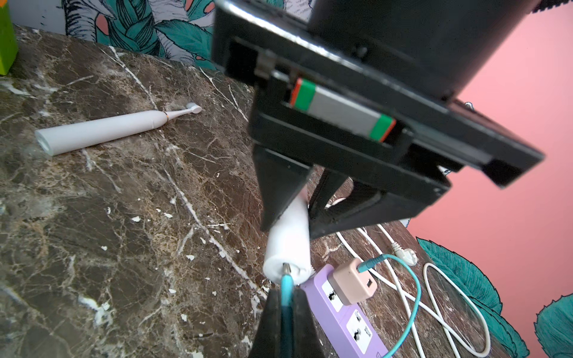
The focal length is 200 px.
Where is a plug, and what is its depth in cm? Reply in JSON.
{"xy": [355, 285], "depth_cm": 24.1}
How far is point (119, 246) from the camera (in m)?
0.195
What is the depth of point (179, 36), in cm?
45.0
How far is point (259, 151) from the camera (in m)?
0.064
